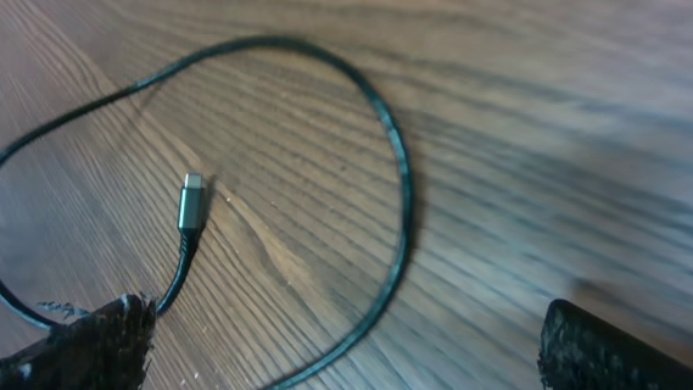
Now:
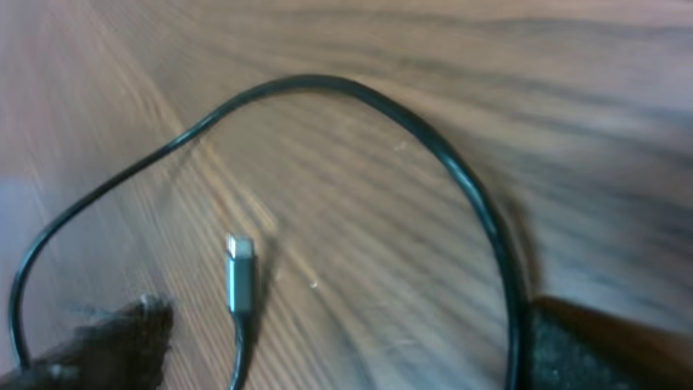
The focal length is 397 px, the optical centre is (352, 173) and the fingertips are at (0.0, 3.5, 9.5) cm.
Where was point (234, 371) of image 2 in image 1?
[176, 275]
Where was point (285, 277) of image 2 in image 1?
[217, 206]
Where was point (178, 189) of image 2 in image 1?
[118, 145]
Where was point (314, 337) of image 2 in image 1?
[237, 249]
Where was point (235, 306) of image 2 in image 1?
[183, 225]
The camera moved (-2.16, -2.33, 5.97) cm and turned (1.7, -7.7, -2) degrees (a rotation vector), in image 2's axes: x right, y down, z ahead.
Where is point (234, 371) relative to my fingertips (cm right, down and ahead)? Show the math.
In image 1: (176, 275)
Lens distortion: small
With the camera's turn undone = (176, 275) rotated by (-1.7, 7.7, 2) degrees = (232, 277)
Disparity in y = 277 - 371 = -94 px
Pixels from centre = 277 - 173 = 104 px
Depth = (focal length * move down - pixels from centre * move ahead) / disparity = (397 * (-2.33) - 104 * 5.97) / (-94) = (-925.01 - 620.88) / (-94) = -1545.89 / (-94) = 16.4 cm
Right of the camera = (x - centre x) * depth / focal length = (234 - 352) * 16.4 / 397 = -4.9 cm
Down from the camera = (y - centre y) * depth / focal length = (371 - 173) * 16.4 / 397 = 8.2 cm
Offset = (right, down, depth) - fingertips = (-4.9, 8.2, 16.4) - (0.0, 3.5, 9.5) = (-4.9, 4.7, 6.9) cm
If I closed now, would that point be between the fingertips? no
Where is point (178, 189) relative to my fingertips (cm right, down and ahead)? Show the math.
In image 1: (118, 145)
Lens distortion: small
With the camera's turn undone = (118, 145) rotated by (-1.7, 7.7, 2) degrees = (186, 152)
Disparity in y = 152 - 189 = -37 px
Pixels from centre = 152 - 173 = -21 px
Depth = (focal length * move down - pixels from centre * move ahead) / disparity = (397 * (-2.33) - (-21) * 5.97) / (-37) = (-925.01 - (-125.37)) / (-37) = -799.64 / (-37) = 21.6 cm
Right of the camera = (x - centre x) * depth / focal length = (178 - 352) * 21.6 / 397 = -9.5 cm
Down from the camera = (y - centre y) * depth / focal length = (189 - 173) * 21.6 / 397 = 0.9 cm
Offset = (right, down, depth) - fingertips = (-9.5, 0.9, 21.6) - (0.0, 3.5, 9.5) = (-9.5, -2.6, 12.1) cm
If I closed now, would that point be between the fingertips? no
